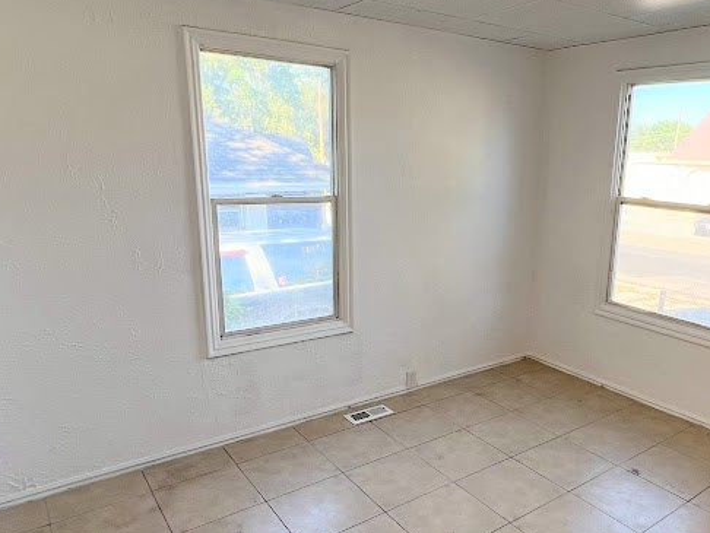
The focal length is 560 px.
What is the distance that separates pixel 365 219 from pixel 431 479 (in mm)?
1598

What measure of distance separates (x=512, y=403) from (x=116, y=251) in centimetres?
252

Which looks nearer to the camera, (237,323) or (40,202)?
(40,202)

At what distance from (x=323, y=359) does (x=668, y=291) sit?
7.51 feet

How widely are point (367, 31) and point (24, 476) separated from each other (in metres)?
2.89

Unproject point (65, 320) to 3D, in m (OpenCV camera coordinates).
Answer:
(-1.30, 0.26, 2.87)

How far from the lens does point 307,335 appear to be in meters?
3.49

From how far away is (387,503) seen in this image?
268 centimetres

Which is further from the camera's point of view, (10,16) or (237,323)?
(237,323)

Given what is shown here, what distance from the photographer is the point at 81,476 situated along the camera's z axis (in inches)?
119

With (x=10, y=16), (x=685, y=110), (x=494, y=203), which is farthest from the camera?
(x=494, y=203)

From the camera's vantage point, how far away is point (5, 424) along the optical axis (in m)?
2.84

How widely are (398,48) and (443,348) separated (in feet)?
6.77

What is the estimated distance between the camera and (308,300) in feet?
11.7

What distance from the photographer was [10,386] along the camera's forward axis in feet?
9.28

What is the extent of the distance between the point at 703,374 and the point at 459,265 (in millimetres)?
1777

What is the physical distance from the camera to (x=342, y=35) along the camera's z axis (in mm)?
3259

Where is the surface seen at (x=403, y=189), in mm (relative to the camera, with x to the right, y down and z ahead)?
(359, -497, 3650)

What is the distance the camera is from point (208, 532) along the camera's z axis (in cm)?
259

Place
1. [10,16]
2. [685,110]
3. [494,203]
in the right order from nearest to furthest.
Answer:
[10,16], [685,110], [494,203]

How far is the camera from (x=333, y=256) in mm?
3562

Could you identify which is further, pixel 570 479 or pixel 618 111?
pixel 618 111

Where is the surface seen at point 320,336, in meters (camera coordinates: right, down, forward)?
(-0.17, 0.44, 3.54)
